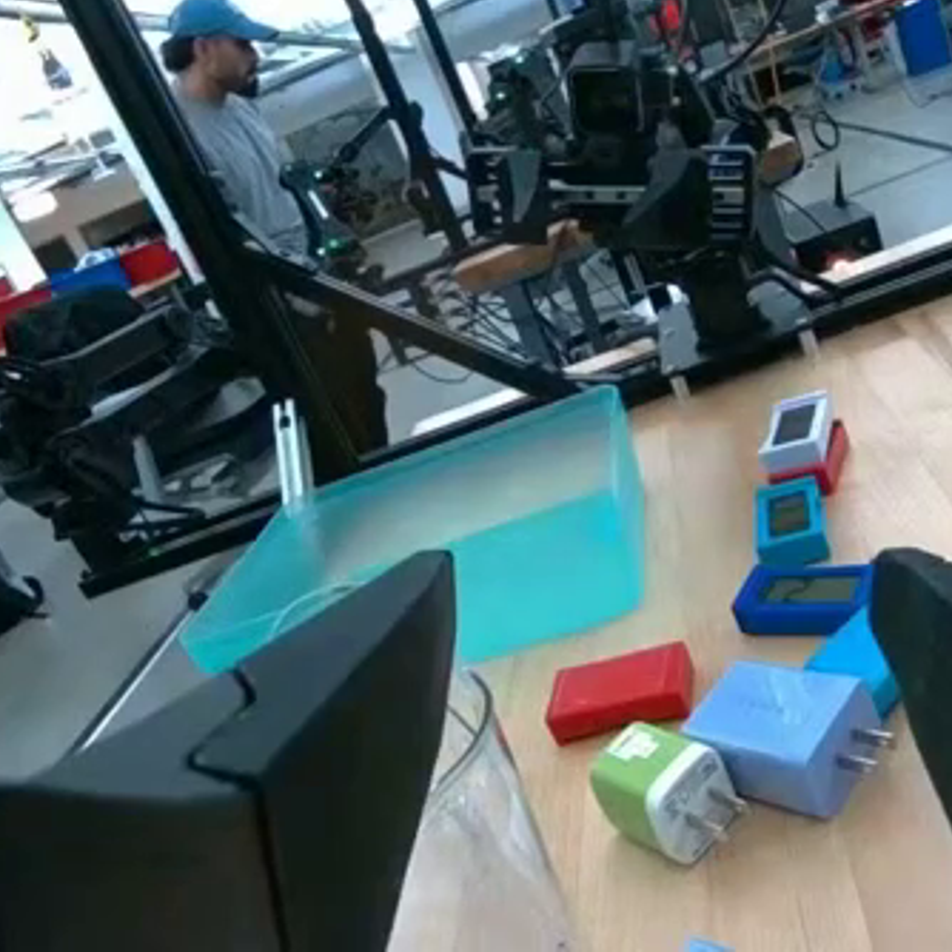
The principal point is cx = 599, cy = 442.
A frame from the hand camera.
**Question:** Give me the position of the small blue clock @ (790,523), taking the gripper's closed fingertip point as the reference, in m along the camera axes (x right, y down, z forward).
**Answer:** 0.088, 0.025, 0.352

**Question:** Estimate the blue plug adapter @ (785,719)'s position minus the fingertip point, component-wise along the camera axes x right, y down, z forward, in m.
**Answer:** 0.056, 0.080, 0.212

